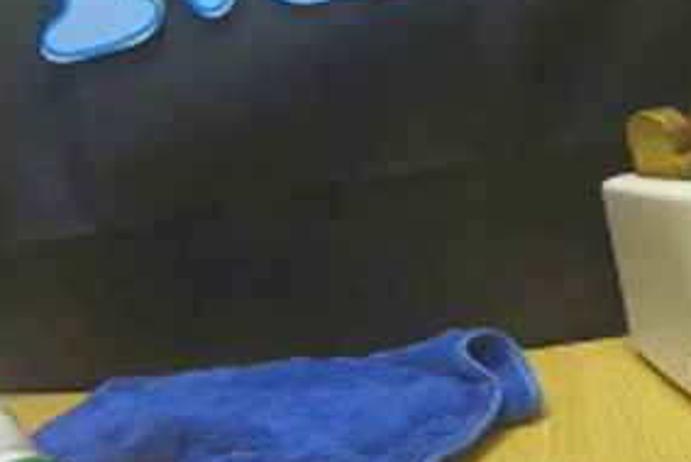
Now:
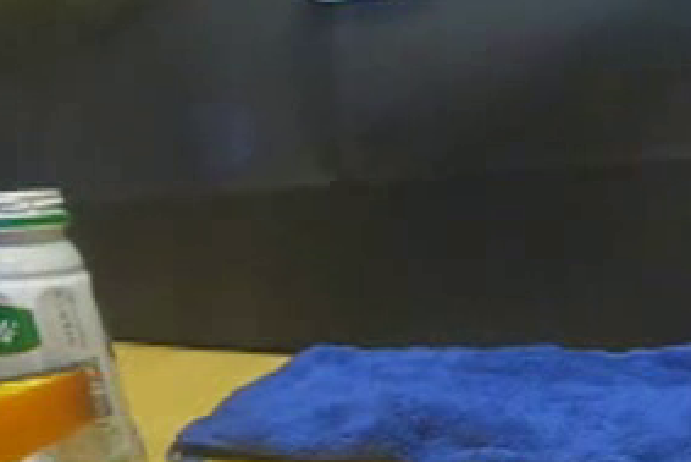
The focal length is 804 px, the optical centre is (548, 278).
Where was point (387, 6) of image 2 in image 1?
[117, 61]
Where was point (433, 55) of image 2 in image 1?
[164, 102]
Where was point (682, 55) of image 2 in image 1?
[384, 75]
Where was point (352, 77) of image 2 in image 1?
[98, 130]
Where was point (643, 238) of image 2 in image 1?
[373, 250]
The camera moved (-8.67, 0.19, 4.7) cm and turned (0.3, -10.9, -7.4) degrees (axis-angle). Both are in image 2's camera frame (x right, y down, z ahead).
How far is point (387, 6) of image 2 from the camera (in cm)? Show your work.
Match in image 1: (117, 61)
Lens distortion: too large to triangulate
Estimated depth ~ 58.8 cm
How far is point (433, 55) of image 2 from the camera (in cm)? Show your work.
Match in image 1: (164, 102)
Lens distortion: too large to triangulate
Estimated depth ~ 59.3 cm
